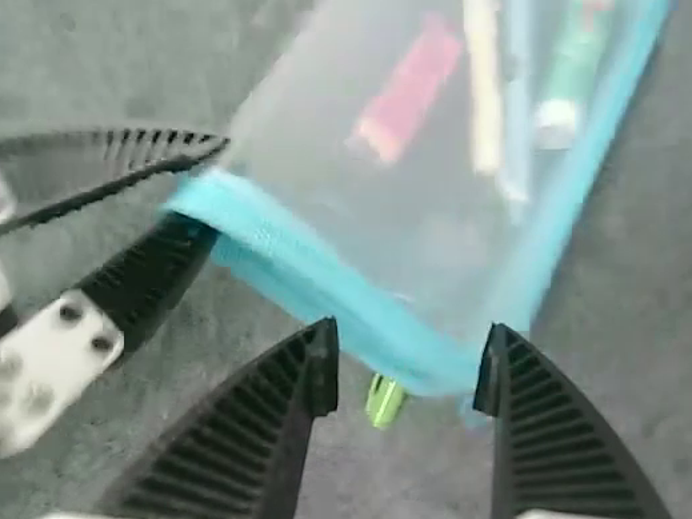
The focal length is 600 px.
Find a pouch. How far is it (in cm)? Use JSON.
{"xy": [447, 126], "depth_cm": 26.5}
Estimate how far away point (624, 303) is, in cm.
28.4
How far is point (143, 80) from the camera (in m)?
0.25
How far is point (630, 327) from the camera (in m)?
0.29
